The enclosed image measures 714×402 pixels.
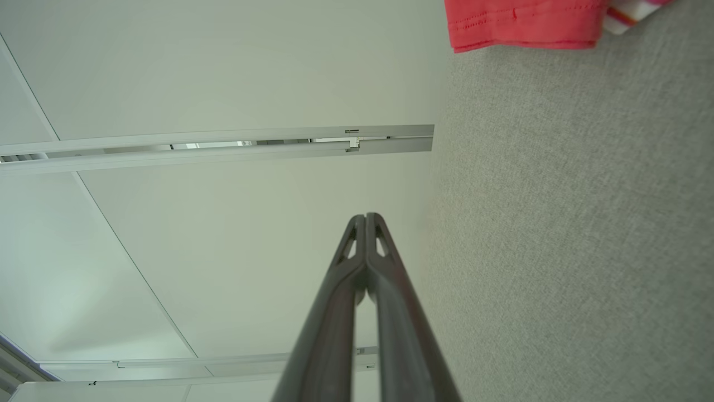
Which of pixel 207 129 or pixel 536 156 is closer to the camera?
pixel 536 156

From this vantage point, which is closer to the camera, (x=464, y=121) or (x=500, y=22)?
(x=500, y=22)

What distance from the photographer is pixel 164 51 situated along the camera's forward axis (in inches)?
21.43

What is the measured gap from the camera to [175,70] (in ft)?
1.857

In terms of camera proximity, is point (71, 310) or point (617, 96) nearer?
point (617, 96)

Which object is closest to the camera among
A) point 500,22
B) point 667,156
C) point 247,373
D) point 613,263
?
point 667,156

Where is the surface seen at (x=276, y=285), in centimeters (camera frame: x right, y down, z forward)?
(-27.9, 29.6, 94.2)

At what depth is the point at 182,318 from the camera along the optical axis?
1006 mm

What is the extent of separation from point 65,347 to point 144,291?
0.622 m

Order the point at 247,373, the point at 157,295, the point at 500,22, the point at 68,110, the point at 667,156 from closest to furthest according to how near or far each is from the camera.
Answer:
the point at 667,156, the point at 500,22, the point at 68,110, the point at 157,295, the point at 247,373

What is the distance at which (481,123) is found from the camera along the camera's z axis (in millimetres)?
249

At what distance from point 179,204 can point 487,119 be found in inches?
30.44

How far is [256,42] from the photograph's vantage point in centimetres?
55.5

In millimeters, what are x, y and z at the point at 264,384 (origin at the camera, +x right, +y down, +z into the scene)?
(-429, 857, 1246)

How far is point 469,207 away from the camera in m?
0.280

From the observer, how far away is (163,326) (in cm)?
102.5

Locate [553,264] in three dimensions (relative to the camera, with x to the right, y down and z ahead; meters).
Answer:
(0.123, 0.041, 0.171)

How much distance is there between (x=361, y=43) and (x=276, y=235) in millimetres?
561

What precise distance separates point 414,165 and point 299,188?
0.323m

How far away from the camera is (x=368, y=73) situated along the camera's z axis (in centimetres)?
61.2

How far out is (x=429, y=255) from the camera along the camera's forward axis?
43.8 cm

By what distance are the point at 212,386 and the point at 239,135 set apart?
1271mm

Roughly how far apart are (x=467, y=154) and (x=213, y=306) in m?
1.037
